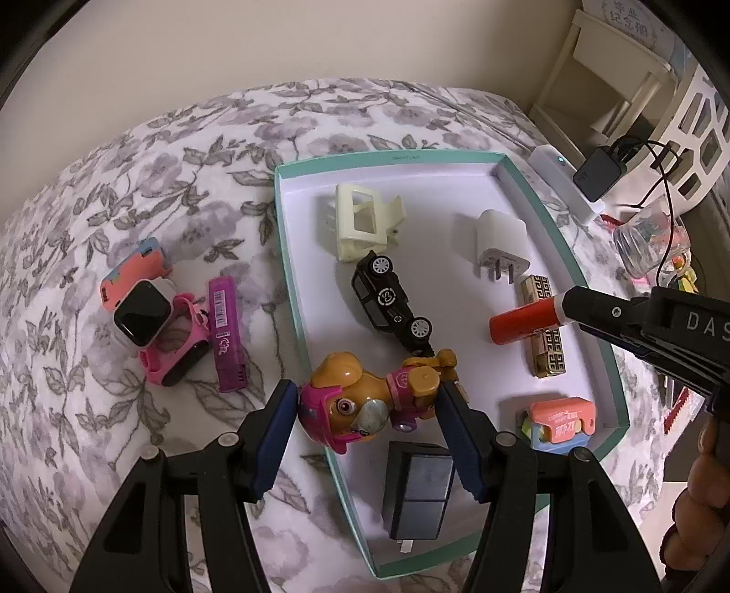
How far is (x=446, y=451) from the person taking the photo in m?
0.13

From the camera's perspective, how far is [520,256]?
0.609 ft

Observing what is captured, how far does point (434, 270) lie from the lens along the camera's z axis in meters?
0.20

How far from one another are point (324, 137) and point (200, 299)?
207 mm

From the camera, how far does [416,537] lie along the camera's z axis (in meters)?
0.11

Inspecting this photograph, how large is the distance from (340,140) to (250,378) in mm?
246

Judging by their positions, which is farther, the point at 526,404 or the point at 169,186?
the point at 169,186

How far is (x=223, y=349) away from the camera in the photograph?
0.536 ft

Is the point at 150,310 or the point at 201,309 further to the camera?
the point at 201,309

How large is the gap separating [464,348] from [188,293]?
0.662ft

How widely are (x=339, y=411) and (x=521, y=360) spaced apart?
152mm

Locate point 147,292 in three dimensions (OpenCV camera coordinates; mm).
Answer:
(-134, -13, 135)

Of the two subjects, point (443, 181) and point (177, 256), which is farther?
point (443, 181)

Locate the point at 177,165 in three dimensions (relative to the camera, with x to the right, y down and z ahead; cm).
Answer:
(-20.9, -16.6, 23.1)

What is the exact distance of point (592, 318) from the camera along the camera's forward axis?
0.11 meters

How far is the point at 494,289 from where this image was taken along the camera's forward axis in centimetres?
20.3

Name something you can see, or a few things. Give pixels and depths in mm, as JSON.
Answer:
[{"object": "white end cap", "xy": [560, 307], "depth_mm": 131}, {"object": "purple flat stick", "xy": [225, 335], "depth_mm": 166}, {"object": "small orange-and-blue block", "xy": [559, 419], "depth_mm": 148}, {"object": "shallow teal-edged white cardboard tray", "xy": [292, 279], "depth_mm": 166}, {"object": "black toy car", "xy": [391, 300], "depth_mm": 159}, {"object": "white plug charger", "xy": [500, 241], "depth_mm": 188}]

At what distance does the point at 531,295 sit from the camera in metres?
0.19
